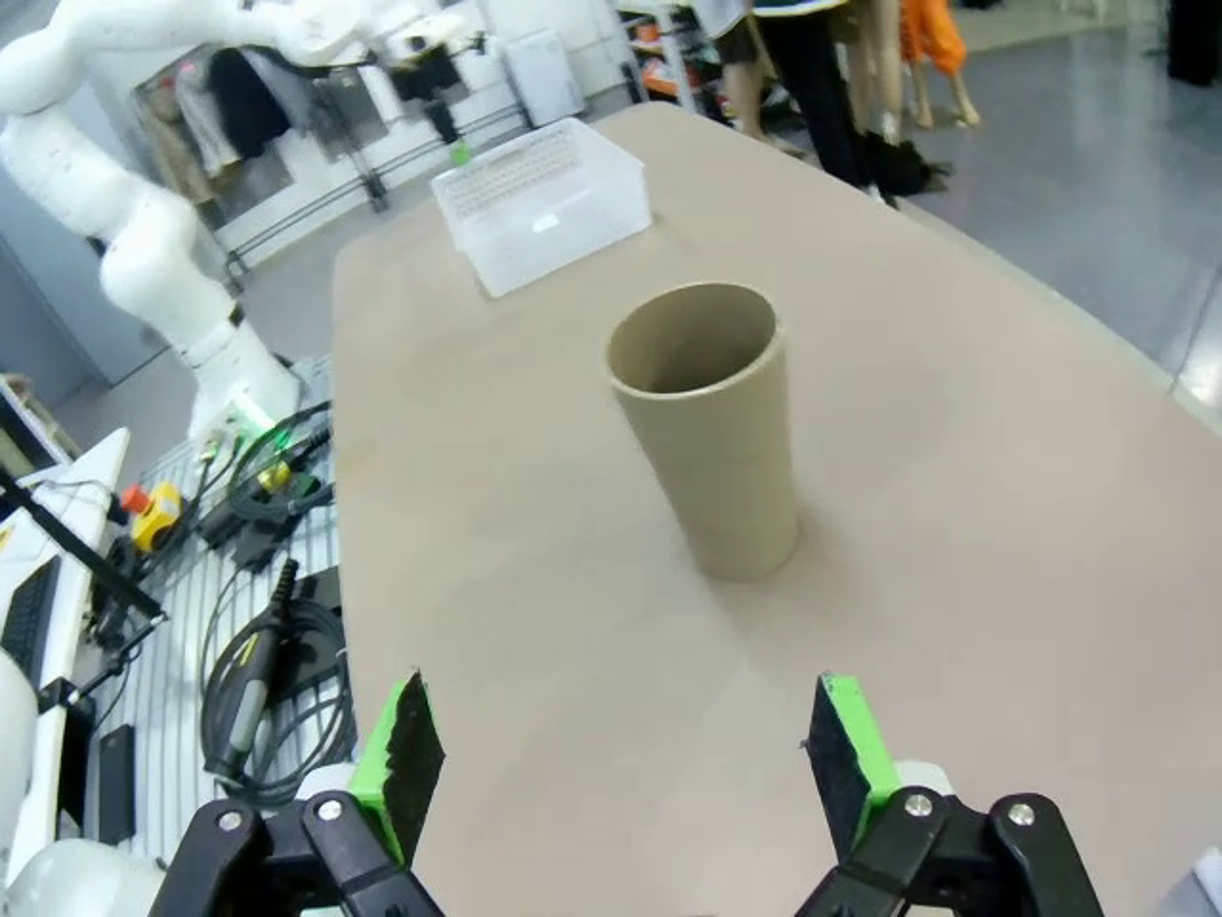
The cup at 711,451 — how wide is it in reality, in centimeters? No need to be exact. about 7 centimetres
